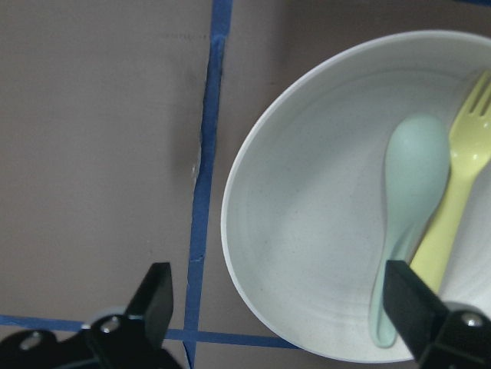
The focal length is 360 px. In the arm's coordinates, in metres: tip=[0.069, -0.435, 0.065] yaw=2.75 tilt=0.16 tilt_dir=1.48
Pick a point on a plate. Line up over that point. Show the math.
Plate: pixel (304, 207)
Going straight down, the gripper lands at: (267, 208)
Offset right in the image ≈ 0.022 m
Offset up in the image ≈ 0.001 m
Image right, in the arm's axes = (cos(yaw), sin(yaw)) = (cos(2.75), sin(2.75)) = (-0.924, 0.382)
Image up, in the arm's axes = (-sin(yaw), cos(yaw)) = (-0.382, -0.924)
Move = offset right · image right + offset up · image up = 0.022 · (-0.924, 0.382) + 0.001 · (-0.382, -0.924) = (-0.021, 0.007) m
Target = tip + move = (0.069, -0.435) + (-0.021, 0.007) = (0.048, -0.428) m
Length of the move = √((-0.021)² + 0.007²) = 0.022 m
Lined up before the move (within 0.02 m)? 0.022 ≥ 0.02, so no
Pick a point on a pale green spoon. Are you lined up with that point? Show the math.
Pale green spoon: pixel (418, 153)
Going straight down, the gripper lands at: (267, 208)
Offset right in the image ≈ 0.081 m
Offset up in the image ≈ 0.038 m
Image right, in the arm's axes = (cos(yaw), sin(yaw)) = (cos(2.75), sin(2.75)) = (-0.924, 0.382)
Image up, in the arm's axes = (-sin(yaw), cos(yaw)) = (-0.382, -0.924)
Move = offset right · image right + offset up · image up = 0.081 · (-0.924, 0.382) + 0.038 · (-0.382, -0.924) = (-0.089, -0.004) m
Target = tip + move = (0.069, -0.435) + (-0.089, -0.004) = (-0.020, -0.439) m
Length of the move = √((-0.089)² + (-0.004)²) = 0.089 m
Lined up (within 0.02 m)? 0.089 ≥ 0.02, so no
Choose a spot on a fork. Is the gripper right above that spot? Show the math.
Fork: pixel (471, 128)
Going straight down, the gripper lands at: (267, 208)
Offset right in the image ≈ 0.110 m
Offset up in the image ≈ 0.050 m
Image right, in the arm's axes = (cos(yaw), sin(yaw)) = (cos(2.75), sin(2.75)) = (-0.924, 0.382)
Image up, in the arm's axes = (-sin(yaw), cos(yaw)) = (-0.382, -0.924)
Move = offset right · image right + offset up · image up = 0.110 · (-0.924, 0.382) + 0.050 · (-0.382, -0.924) = (-0.121, -0.004) m
Target = tip + move = (0.069, -0.435) + (-0.121, -0.004) = (-0.052, -0.439) m
Length of the move = √((-0.121)² + (-0.004)²) = 0.121 m
Lined up (within 0.02 m)? 0.121 ≥ 0.02, so no
